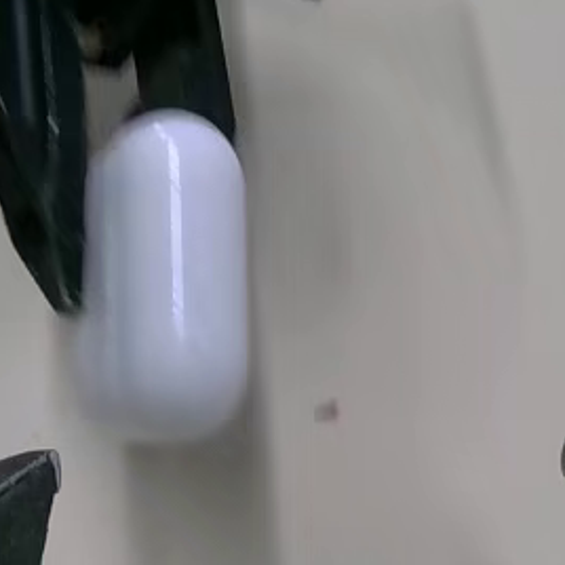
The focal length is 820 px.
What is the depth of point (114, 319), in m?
0.13
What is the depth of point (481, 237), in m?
0.24
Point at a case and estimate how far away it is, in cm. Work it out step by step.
Location: (171, 281)
Edges: (160, 112), (160, 441)
Size in the image = 441 - 112 = 329 px
True size ~ 5.8 cm
Depth = focal length * true size / size in the image = 820 * 5.8 / 329 = 14.5 cm
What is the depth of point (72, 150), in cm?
14.4
